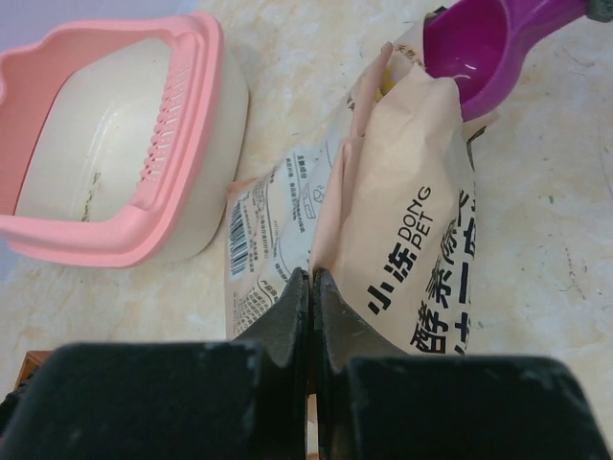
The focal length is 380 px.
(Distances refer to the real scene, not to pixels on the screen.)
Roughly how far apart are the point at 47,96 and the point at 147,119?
142 millimetres

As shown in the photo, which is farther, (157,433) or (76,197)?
(76,197)

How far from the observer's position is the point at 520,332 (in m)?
0.235

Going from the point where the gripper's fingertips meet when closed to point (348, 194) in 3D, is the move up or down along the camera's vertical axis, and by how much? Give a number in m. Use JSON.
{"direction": "up", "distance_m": 0.035}

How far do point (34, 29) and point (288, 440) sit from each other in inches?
25.53

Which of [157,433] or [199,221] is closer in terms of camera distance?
[157,433]

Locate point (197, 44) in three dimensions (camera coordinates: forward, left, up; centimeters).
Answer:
(36.2, 11.1, 18.1)

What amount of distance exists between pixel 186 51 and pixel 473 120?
285 millimetres

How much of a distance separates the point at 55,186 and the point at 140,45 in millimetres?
256

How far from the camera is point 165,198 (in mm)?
328

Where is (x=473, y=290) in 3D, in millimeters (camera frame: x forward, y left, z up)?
(256, -111, -41)

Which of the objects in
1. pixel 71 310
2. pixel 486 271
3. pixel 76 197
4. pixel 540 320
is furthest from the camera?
pixel 76 197

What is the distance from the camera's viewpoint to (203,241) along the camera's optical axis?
0.392 meters

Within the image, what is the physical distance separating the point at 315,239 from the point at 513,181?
0.600 ft

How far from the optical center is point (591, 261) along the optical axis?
225 millimetres

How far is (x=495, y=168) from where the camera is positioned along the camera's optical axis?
270mm

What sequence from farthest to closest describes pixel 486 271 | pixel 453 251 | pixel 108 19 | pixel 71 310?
pixel 71 310 > pixel 108 19 > pixel 486 271 > pixel 453 251

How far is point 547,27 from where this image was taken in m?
0.165

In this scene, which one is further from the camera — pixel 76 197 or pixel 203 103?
pixel 76 197

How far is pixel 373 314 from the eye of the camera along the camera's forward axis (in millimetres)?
157

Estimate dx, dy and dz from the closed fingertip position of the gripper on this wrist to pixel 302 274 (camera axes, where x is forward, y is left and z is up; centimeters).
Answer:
(-1.1, 0.4, 0.3)

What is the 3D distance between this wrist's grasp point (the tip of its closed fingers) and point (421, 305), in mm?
61

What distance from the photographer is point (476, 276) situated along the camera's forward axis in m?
0.257

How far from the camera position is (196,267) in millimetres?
406

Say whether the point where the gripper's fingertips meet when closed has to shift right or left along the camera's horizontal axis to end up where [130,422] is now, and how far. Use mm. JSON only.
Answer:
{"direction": "left", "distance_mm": 16}

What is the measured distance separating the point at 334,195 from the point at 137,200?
9.80 inches

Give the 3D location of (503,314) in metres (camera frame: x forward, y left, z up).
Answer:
(0.242, -0.125, -0.055)
